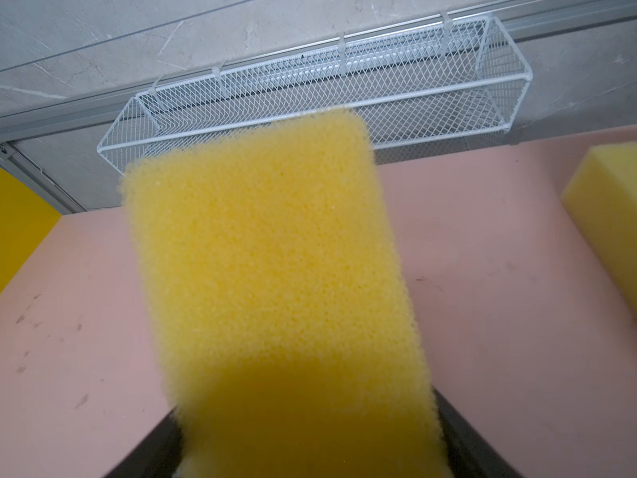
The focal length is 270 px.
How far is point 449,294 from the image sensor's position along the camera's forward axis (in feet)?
0.409

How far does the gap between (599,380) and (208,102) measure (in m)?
0.421

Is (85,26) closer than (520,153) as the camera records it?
No

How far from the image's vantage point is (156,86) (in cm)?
34.8

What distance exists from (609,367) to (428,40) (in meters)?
0.312

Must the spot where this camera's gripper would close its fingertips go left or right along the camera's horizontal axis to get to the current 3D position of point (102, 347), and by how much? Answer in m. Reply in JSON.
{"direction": "left", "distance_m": 0.119}

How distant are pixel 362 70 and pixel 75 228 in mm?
324

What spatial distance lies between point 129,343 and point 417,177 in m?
0.192

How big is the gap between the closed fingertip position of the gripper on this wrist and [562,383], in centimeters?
8.8

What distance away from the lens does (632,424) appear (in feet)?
0.287

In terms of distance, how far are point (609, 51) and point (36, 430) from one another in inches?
21.91

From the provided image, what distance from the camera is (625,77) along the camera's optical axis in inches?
12.20

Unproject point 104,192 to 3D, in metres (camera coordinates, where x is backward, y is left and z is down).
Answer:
(-0.516, 0.413, -0.084)

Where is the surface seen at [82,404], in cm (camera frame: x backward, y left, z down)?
(-12.9, 11.4, 7.5)

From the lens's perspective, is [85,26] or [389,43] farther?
[85,26]

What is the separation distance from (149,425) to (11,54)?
526 mm

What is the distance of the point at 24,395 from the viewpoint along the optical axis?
0.452 ft

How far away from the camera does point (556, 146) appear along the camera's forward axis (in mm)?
165

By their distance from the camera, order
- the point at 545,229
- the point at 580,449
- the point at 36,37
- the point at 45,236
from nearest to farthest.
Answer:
the point at 580,449, the point at 545,229, the point at 45,236, the point at 36,37

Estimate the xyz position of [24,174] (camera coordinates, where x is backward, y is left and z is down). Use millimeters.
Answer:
(-463, 510, -105)

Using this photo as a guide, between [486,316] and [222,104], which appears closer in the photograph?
[486,316]

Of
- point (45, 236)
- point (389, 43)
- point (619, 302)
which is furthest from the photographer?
point (389, 43)

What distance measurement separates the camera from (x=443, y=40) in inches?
11.39

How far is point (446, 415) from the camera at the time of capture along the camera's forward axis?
0.074 m

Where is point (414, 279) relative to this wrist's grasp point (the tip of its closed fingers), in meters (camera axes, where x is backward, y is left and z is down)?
(-0.038, -0.047, -0.032)

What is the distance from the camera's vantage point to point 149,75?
36.7 cm

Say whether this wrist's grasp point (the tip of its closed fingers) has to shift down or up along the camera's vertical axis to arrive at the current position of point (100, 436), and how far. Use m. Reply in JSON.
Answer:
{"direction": "down", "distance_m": 0.031}
